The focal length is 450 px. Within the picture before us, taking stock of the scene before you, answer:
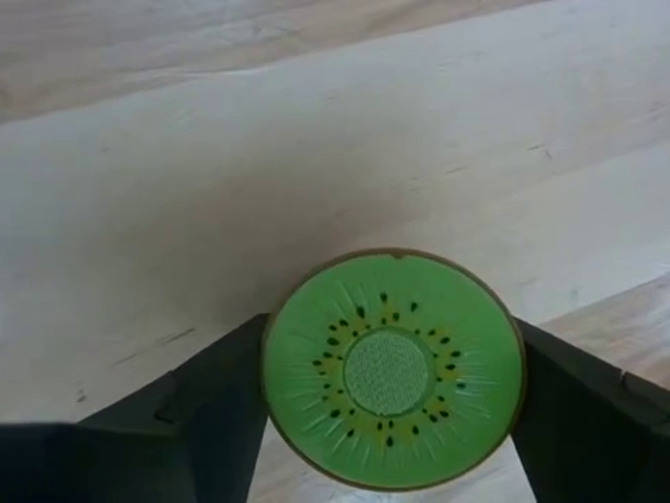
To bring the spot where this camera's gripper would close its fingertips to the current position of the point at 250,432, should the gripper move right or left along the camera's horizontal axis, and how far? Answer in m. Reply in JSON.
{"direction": "left", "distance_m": 0.029}

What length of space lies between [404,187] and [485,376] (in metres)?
0.050

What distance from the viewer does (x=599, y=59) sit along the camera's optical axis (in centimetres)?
11.8

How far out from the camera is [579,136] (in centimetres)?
12.3

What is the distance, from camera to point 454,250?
121 millimetres

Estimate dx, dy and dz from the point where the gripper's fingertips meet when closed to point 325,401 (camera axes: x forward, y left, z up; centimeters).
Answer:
(-2.2, 1.5, -0.9)

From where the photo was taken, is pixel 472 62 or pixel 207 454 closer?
pixel 207 454

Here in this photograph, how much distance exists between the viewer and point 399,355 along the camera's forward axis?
0.280 ft

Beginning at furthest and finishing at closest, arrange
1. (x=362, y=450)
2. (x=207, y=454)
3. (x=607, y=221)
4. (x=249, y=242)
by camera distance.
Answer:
(x=607, y=221) → (x=249, y=242) → (x=362, y=450) → (x=207, y=454)

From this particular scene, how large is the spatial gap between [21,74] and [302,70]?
5.5 centimetres

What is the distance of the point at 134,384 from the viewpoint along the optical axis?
10.9 cm

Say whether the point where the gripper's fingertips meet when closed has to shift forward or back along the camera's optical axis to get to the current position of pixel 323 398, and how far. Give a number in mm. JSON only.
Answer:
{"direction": "back", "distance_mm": 22}

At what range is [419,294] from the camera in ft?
0.276

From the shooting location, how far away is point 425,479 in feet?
0.283

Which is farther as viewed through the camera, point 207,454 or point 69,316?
point 69,316

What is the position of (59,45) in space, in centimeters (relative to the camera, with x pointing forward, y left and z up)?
(8.8, 5.3, 4.0)

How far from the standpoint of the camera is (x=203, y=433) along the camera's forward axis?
0.204 ft

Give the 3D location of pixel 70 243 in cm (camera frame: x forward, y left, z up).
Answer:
(9.8, 5.6, 0.2)

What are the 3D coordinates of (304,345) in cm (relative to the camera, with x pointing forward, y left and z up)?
(8.7, 0.6, -1.8)

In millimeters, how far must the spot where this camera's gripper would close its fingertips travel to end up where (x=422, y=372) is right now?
24

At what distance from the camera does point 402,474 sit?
87mm

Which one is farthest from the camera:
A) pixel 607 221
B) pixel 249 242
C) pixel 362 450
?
pixel 607 221

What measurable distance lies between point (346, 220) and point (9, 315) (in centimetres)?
7.7

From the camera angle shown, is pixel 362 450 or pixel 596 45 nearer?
pixel 362 450

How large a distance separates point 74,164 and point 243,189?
34mm

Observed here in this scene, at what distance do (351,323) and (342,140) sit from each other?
45 mm

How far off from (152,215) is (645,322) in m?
0.154
